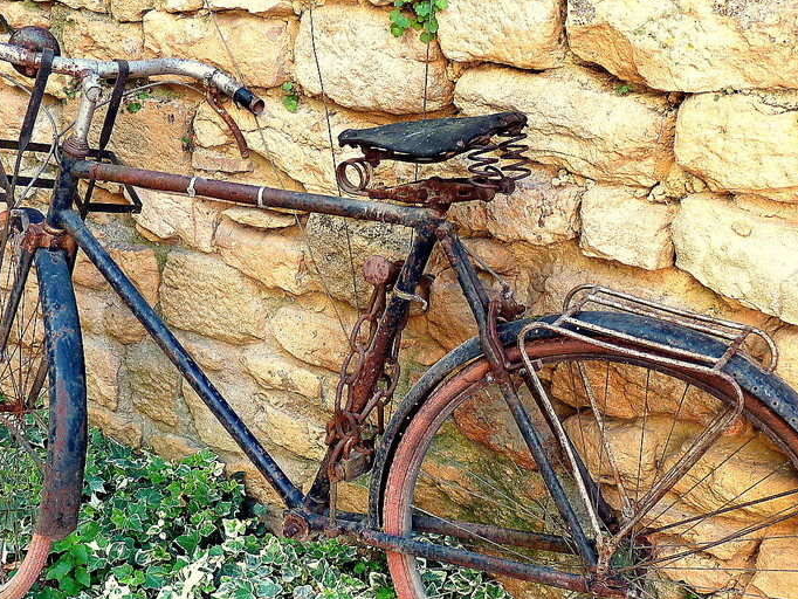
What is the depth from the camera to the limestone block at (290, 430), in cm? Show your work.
Opposite edges: (256, 419), (324, 441)
Physical span across the line of sight ≈ 21.9 cm
Span in pixels = sqrt((324 - 256)^2 + (441 - 419)^2) = 71 px
Focal length ≈ 1000 px
Distance from the camera = focal length * physical span / span in pixels = 1000 * 21.9 / 71 = 308.5 cm
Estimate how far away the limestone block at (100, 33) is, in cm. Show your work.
Opposite edges: (56, 32), (143, 47)
Physical span across the line of sight ≈ 26.8 cm
Span in pixels = sqrt((143 - 56)^2 + (47 - 32)^2) = 88 px
Distance from the camera = focal length * physical span / span in pixels = 1000 * 26.8 / 88 = 304.5 cm
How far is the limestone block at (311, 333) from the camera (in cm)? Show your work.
Opposite edges: (267, 320), (346, 352)
Physical span across the line of sight ≈ 24.8 cm
Span in pixels = sqrt((346 - 267)^2 + (352 - 320)^2) = 85 px
Distance from the camera = focal length * physical span / span in pixels = 1000 * 24.8 / 85 = 291.8 cm
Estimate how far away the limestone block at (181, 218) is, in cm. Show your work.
Opposite edges: (133, 216), (213, 235)
Physical span across the line of sight ≈ 25.1 cm
Span in pixels = sqrt((213 - 133)^2 + (235 - 216)^2) = 82 px
Distance from the camera = focal length * physical span / span in pixels = 1000 * 25.1 / 82 = 306.1 cm
